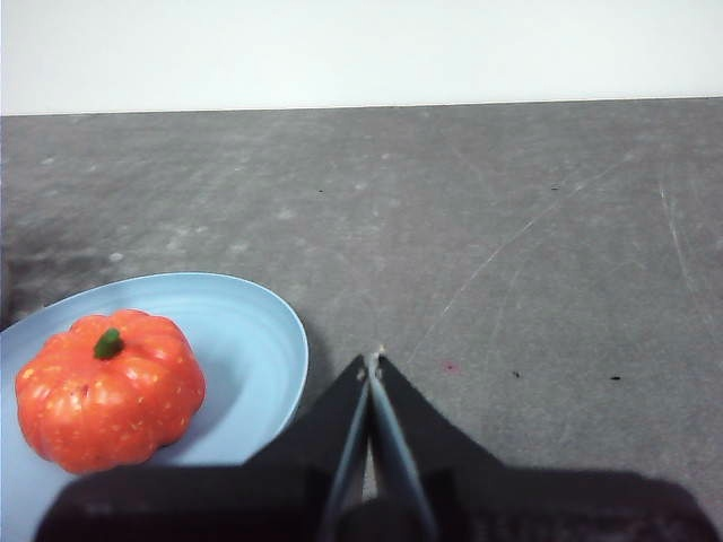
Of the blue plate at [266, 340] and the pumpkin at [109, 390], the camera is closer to the pumpkin.
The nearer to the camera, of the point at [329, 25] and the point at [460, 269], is the point at [460, 269].
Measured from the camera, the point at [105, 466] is 231 millimetres away.
